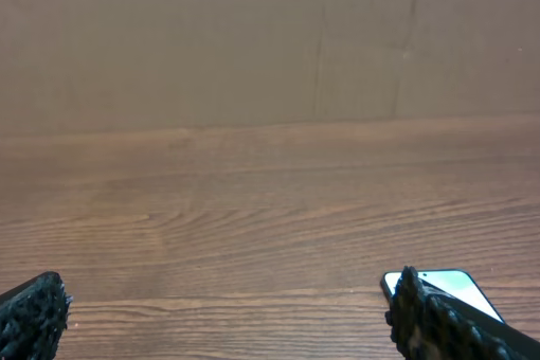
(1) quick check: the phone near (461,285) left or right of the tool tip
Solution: right
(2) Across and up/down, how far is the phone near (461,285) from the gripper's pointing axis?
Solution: 191 mm right, then 140 mm down
